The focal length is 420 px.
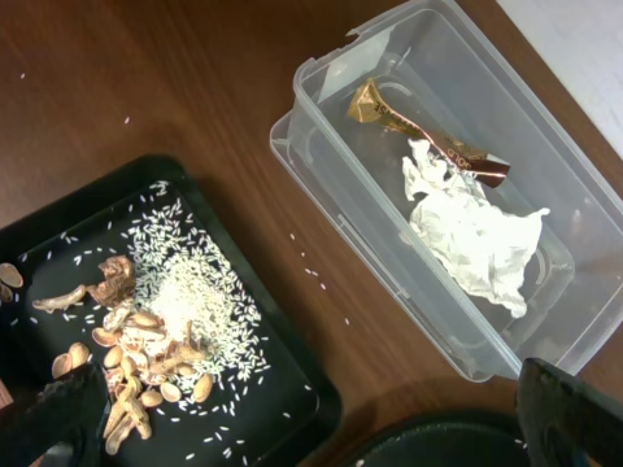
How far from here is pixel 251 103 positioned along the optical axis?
0.424m

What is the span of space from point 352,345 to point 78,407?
12.67 inches

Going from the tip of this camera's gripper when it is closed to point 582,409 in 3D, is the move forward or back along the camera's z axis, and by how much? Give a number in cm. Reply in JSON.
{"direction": "back", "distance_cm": 2.3}

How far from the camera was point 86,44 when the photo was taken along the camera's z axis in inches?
15.81

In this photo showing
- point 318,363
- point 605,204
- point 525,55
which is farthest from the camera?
point 525,55

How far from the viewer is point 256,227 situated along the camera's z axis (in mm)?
394

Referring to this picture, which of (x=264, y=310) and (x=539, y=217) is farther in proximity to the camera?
(x=539, y=217)

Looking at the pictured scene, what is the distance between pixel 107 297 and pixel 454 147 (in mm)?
349

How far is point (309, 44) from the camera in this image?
1.500ft

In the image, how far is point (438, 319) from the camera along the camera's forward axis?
397 mm

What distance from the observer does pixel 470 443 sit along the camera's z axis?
38.7cm

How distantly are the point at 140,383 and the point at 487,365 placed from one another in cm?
29.5

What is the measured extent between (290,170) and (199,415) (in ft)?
0.762

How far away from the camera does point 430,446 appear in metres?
0.377

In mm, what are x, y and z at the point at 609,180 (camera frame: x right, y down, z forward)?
(368, -65, 511)

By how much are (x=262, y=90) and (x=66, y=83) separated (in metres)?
0.181

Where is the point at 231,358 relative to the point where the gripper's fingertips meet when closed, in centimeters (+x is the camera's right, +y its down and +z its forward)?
(-6.8, 7.2, 26.2)

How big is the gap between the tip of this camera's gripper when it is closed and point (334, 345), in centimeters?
29.6

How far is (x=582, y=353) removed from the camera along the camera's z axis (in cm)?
31.8

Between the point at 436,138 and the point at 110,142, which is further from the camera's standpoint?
the point at 436,138

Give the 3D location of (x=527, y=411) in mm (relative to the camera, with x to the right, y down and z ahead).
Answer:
(47, 39, 91)

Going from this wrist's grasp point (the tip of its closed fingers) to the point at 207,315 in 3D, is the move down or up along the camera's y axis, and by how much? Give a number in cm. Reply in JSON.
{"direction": "down", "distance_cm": 3.6}

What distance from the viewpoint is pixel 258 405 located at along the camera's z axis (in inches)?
13.93

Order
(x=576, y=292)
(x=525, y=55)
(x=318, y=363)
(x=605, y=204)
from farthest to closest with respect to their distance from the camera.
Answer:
(x=525, y=55) > (x=576, y=292) > (x=605, y=204) > (x=318, y=363)

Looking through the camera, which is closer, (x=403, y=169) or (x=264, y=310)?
(x=264, y=310)

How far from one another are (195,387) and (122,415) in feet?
0.188

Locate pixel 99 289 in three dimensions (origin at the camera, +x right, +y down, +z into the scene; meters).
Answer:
(-0.166, 0.044, 0.331)
